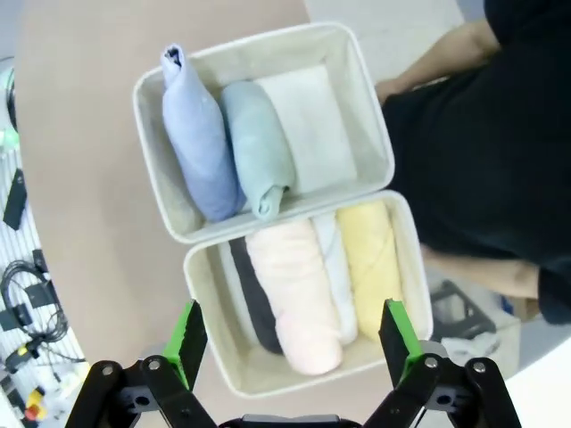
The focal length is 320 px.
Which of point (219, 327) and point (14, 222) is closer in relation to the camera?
point (219, 327)

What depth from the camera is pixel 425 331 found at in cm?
39.3

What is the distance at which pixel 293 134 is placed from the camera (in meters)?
0.490

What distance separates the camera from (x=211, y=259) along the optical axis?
489 mm

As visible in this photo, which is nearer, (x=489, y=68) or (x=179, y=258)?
(x=489, y=68)

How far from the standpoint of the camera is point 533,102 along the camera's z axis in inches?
10.04

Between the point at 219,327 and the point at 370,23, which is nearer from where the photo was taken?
the point at 219,327

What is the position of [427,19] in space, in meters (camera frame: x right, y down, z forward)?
(0.713, -1.017, 1.305)

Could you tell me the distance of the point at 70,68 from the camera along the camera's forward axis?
46.2 centimetres

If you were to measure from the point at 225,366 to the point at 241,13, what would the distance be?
0.545m

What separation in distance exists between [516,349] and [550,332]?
0.881ft

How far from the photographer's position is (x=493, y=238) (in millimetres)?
378

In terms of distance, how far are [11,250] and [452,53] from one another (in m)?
1.085

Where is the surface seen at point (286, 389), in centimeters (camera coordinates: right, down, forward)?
(0.1, 22.0, 38.6)

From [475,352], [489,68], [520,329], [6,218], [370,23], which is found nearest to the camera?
[489,68]

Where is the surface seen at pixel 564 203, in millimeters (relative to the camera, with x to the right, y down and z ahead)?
(281, -17, 241)

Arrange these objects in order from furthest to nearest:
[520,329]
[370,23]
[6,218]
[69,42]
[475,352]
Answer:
[520,329] > [370,23] > [475,352] > [6,218] > [69,42]

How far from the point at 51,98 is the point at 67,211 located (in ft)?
0.726

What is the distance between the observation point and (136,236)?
19.81 inches

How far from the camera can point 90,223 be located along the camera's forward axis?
0.497m

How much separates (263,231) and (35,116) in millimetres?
514

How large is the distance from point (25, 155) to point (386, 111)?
720 mm

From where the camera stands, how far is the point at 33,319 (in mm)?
654
